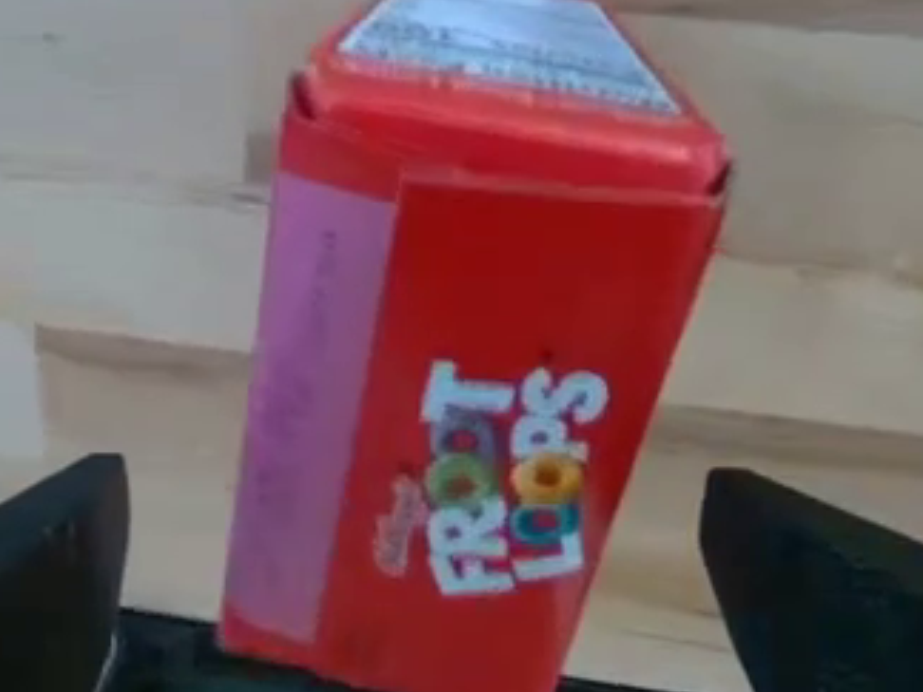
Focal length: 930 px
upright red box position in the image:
(474, 380)
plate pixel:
not in the image
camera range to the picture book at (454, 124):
not found
